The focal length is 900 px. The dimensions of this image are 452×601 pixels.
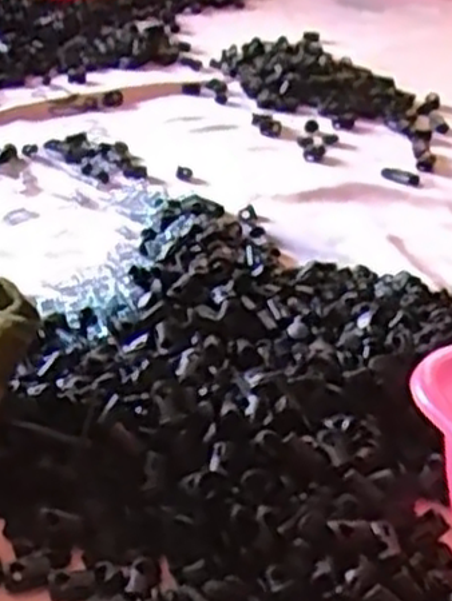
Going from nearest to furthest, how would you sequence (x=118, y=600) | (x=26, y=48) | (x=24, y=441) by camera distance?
(x=118, y=600) < (x=24, y=441) < (x=26, y=48)

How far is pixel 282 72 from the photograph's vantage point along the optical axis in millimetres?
891

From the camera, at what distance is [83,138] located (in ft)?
2.542

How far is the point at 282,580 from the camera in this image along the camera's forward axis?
37.5 cm

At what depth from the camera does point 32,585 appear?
38.7 centimetres

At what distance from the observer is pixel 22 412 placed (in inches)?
17.60

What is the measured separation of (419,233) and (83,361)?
0.287 m

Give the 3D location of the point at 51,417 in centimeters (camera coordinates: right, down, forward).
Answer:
(-8.7, 5.8, 44.2)

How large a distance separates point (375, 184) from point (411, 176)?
30 millimetres

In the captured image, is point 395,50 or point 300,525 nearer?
point 300,525

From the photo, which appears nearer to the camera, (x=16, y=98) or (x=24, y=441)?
(x=24, y=441)

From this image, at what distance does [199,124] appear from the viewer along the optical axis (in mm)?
826

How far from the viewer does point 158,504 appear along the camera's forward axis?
1.323 ft

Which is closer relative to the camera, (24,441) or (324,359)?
(24,441)

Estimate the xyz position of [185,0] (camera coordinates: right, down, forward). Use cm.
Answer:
(-5.2, -37.9, 113.0)

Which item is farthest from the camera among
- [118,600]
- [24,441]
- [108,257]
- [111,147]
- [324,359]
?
[111,147]

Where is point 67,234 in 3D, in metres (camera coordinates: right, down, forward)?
(-0.113, -0.047, 0.635)

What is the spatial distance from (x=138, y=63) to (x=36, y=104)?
0.152 meters

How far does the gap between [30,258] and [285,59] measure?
42.6 centimetres

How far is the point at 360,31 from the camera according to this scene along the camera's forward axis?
1.035 meters

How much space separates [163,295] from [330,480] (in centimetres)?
17.6

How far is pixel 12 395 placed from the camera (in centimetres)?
45.5

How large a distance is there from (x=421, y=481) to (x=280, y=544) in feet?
0.312
